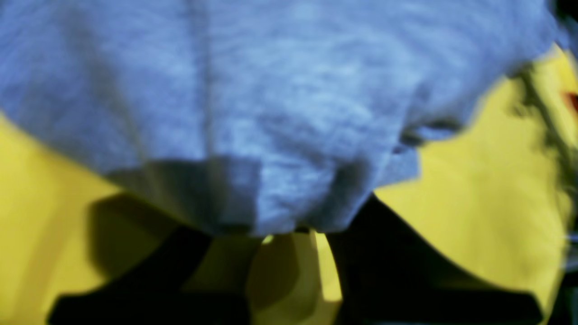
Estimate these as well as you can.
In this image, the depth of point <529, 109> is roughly 25.3 cm.
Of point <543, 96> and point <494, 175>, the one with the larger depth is point <543, 96>.
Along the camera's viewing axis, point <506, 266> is 18.6 cm out.
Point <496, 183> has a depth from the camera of 20.1 cm.
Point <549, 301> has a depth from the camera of 20.2 cm.
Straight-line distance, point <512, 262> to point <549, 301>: 6.0 cm.
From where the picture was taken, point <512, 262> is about 19.1 cm away.
